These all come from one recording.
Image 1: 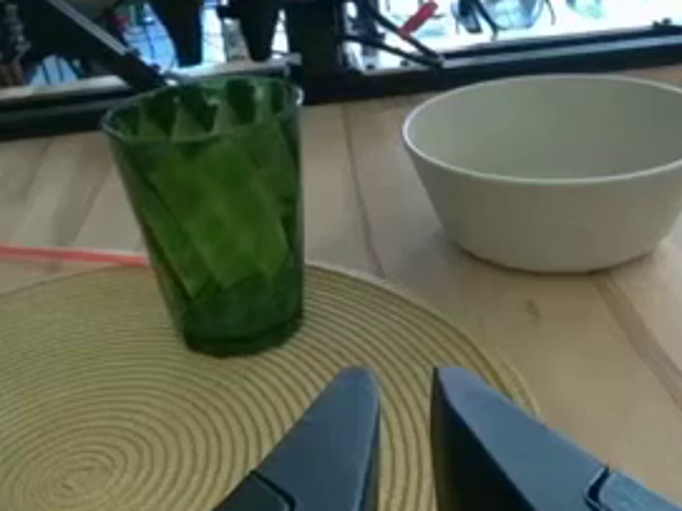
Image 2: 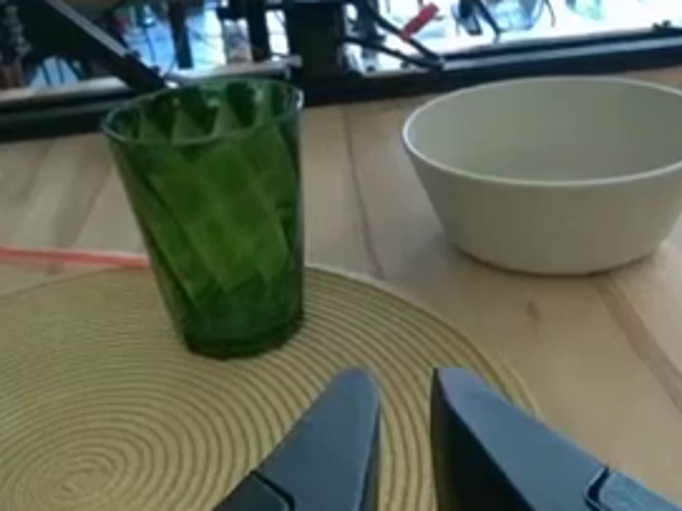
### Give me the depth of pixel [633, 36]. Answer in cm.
76.0

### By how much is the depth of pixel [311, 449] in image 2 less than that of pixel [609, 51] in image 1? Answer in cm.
64.8

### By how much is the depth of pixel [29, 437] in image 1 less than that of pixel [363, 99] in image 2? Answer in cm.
37.5

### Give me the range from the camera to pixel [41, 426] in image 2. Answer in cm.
35.4

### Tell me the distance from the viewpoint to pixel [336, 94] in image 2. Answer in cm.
72.4

